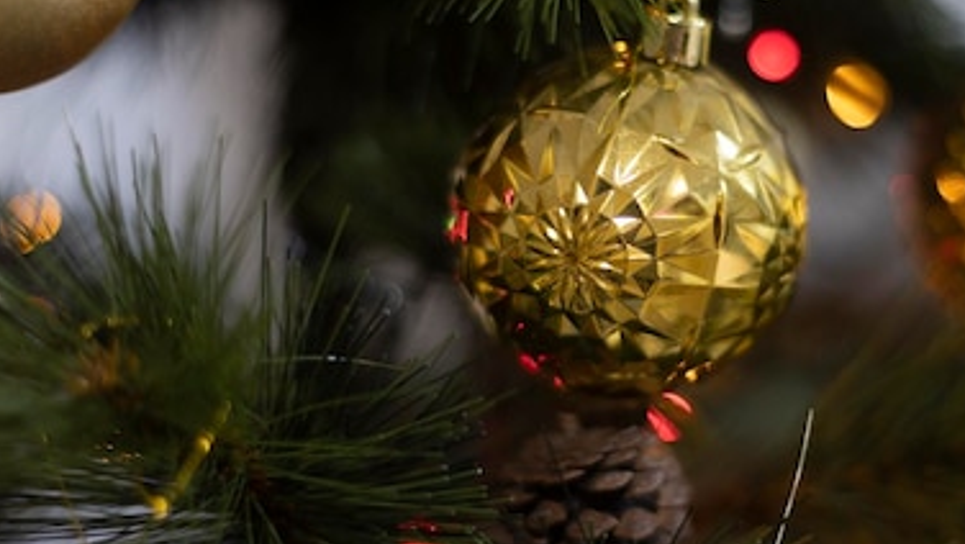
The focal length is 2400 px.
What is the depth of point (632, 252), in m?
0.47
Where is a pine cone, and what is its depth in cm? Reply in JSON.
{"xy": [596, 509], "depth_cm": 47.8}
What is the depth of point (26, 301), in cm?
40.7
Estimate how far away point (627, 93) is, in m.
0.47
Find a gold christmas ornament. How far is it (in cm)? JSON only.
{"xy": [632, 219], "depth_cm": 46.4}
